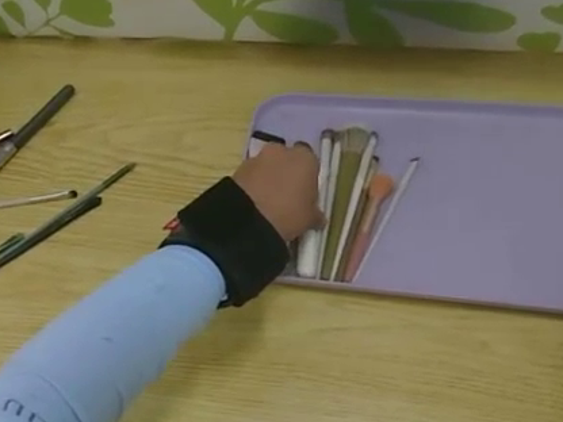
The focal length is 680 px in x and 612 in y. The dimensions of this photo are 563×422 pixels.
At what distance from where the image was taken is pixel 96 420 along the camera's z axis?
302 mm

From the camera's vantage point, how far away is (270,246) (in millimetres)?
407

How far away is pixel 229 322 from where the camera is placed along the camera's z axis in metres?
0.50

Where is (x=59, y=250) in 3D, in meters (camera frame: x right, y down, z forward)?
(-0.182, 0.035, 0.537)

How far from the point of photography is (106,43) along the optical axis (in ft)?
2.36

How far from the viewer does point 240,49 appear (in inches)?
28.31

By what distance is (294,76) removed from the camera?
0.69m

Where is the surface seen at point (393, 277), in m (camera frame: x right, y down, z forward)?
(0.078, 0.055, 0.522)

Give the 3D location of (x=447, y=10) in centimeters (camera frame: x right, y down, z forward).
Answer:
(12.5, -17.6, 60.4)

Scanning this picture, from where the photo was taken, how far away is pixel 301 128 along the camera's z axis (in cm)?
62.1

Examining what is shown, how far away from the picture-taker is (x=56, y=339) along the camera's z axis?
0.31 meters

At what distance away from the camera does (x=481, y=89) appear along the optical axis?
2.209 feet
